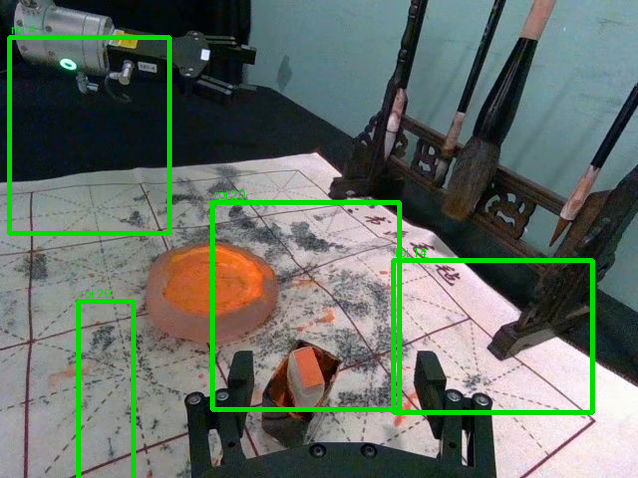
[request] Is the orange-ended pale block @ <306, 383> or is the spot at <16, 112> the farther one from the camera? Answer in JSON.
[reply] {"estimate": "spot at <16, 112>"}
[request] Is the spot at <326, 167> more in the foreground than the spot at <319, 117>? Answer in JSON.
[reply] {"estimate": true}
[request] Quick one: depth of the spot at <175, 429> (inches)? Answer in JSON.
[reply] {"estimate_in": 8.1}
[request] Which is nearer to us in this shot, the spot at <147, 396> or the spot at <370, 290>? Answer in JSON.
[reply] {"estimate": "spot at <147, 396>"}
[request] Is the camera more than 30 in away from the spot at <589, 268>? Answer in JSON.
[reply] {"estimate": false}
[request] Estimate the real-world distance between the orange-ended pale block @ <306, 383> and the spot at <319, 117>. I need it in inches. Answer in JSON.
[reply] {"estimate_in": 25.6}
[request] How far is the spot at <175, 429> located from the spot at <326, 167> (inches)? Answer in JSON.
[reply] {"estimate_in": 15.7}
